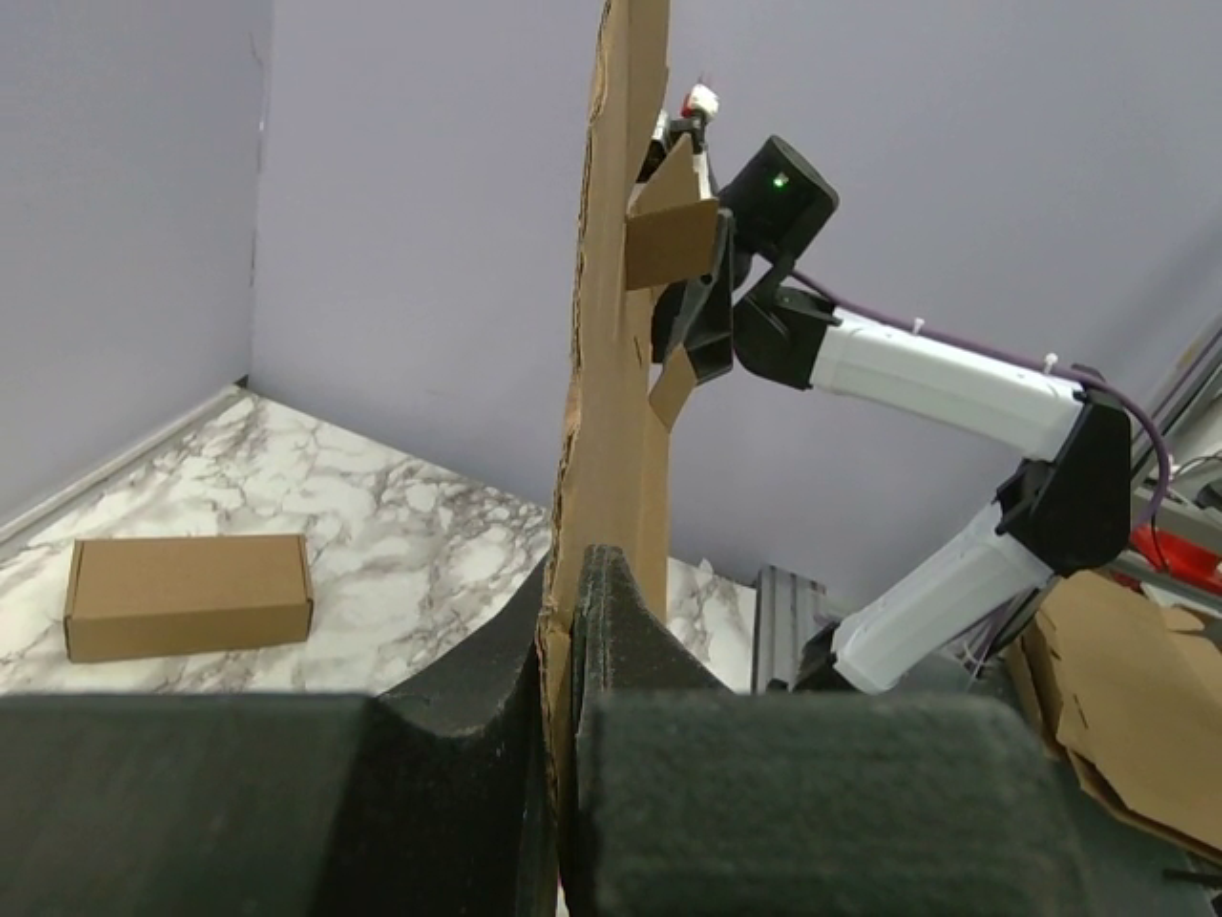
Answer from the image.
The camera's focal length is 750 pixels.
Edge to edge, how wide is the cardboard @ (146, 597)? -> About 10.1 cm.
